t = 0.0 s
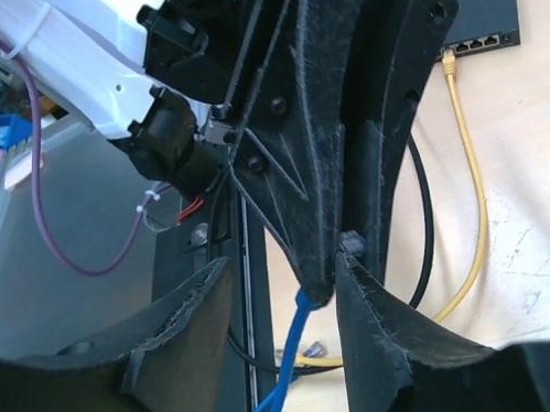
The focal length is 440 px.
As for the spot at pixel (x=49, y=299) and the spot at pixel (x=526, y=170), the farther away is the spot at pixel (x=49, y=299).
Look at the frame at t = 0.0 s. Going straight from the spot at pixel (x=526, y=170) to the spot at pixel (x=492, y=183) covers 3cm.
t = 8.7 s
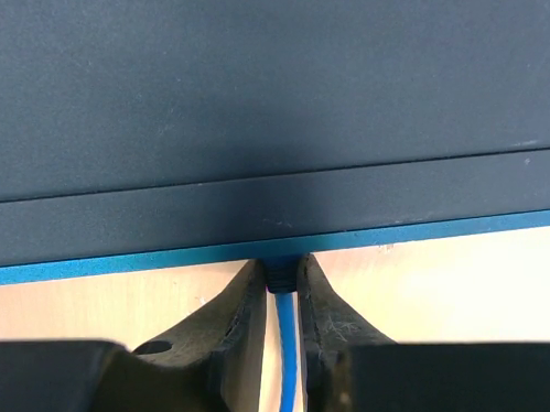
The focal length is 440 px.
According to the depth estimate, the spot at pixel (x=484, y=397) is 3cm from the camera.
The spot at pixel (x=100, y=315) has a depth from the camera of 16cm.
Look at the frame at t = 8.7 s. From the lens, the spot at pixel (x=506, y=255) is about 16cm away.
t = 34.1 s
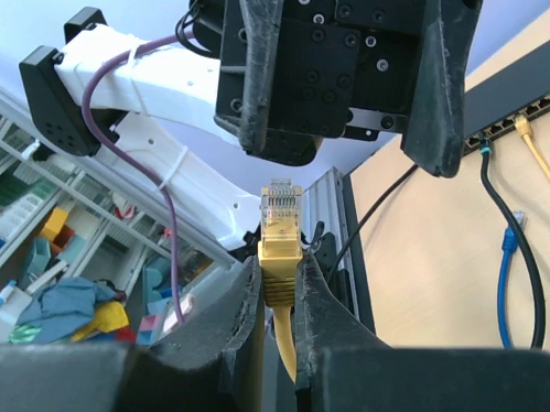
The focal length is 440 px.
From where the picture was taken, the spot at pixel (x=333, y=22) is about 18cm away.
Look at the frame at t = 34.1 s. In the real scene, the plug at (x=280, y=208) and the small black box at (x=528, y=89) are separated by 46cm, point to point.
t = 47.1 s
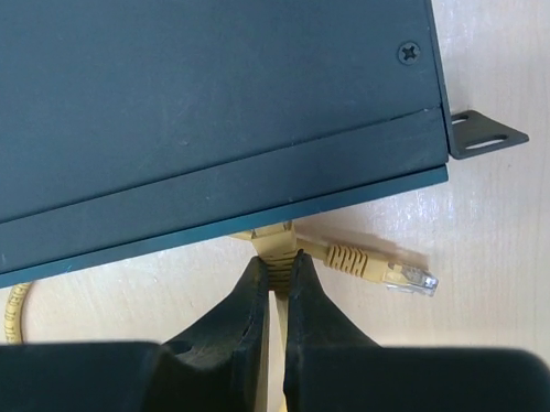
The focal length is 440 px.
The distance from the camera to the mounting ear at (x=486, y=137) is 11cm.
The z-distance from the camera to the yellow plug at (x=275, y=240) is 14cm.
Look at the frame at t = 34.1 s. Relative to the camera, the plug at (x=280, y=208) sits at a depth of 14cm.
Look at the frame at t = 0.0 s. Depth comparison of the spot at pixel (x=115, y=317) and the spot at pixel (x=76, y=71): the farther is the spot at pixel (x=115, y=317).
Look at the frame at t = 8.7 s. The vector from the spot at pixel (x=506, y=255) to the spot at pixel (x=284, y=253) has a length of 9cm.
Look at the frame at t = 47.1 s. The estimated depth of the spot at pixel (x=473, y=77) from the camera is 15cm.
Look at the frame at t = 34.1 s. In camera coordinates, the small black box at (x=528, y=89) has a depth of 48cm.
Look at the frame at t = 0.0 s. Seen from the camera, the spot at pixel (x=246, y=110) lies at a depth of 19cm.
